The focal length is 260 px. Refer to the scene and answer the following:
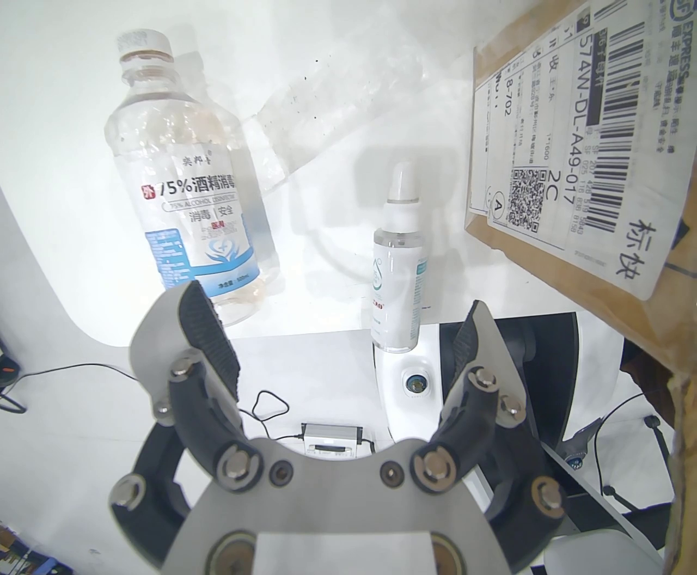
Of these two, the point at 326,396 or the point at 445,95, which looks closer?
the point at 445,95

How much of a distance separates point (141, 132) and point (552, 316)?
758 mm

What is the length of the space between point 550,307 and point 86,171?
16.15 inches

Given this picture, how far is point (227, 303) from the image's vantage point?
17.6cm

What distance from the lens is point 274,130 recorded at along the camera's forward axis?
179mm

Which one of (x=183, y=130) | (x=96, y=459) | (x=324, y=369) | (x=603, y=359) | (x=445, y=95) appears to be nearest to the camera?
(x=183, y=130)

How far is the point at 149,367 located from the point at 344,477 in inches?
2.90

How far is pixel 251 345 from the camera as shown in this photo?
3.392 feet

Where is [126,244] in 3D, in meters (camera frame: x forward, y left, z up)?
(0.222, 0.188, 0.040)

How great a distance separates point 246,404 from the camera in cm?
117.4

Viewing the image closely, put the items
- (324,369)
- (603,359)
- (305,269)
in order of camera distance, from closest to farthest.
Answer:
(305,269), (603,359), (324,369)

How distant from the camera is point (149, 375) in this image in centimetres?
8.5

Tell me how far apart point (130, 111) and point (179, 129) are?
0.025 metres

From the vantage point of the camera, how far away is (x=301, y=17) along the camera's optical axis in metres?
0.149

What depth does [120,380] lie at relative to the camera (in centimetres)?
117.5

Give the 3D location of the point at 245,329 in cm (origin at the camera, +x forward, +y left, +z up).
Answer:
(25.7, 9.2, -4.0)

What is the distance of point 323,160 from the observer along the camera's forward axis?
7.31 inches

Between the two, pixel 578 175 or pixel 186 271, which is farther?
pixel 186 271

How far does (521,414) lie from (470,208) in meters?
0.147

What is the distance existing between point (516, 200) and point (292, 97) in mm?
152

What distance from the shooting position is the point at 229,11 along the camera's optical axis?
14.9cm

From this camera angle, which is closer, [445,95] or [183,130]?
[183,130]

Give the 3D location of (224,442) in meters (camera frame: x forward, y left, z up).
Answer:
(0.065, 0.029, -0.039)
